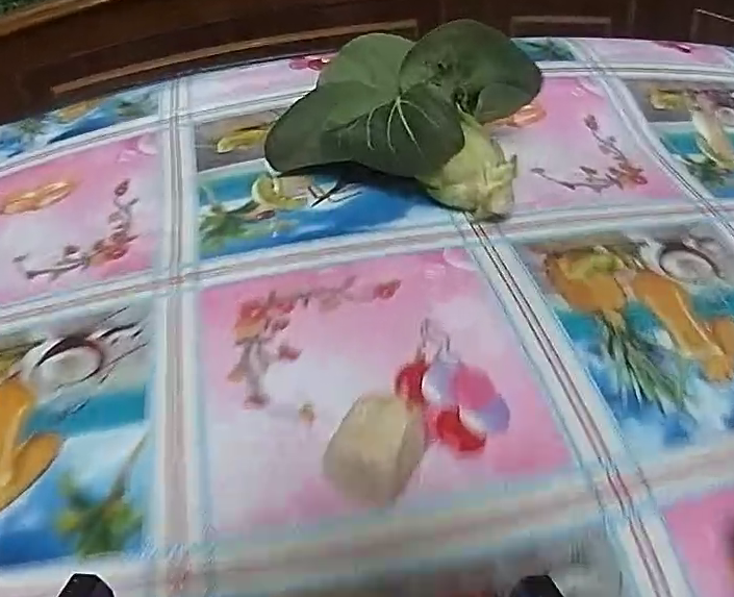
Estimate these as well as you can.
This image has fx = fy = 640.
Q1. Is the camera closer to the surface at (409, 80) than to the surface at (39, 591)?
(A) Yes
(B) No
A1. (B)

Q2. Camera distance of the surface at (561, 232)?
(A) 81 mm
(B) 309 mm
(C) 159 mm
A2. (B)

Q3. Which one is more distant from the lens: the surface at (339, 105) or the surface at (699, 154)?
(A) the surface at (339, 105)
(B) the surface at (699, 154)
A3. (B)

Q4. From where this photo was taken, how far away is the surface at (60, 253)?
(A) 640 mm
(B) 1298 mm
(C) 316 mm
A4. (C)

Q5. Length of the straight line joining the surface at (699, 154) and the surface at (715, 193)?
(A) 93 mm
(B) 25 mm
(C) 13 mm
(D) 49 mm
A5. (D)

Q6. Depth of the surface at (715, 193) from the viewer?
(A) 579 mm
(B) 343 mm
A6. (B)

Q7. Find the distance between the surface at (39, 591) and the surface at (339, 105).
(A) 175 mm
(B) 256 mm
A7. (B)

